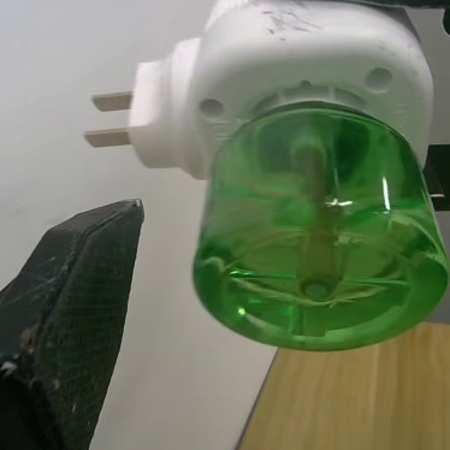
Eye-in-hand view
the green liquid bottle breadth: 0.044 meters.
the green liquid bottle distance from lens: 0.086 meters.
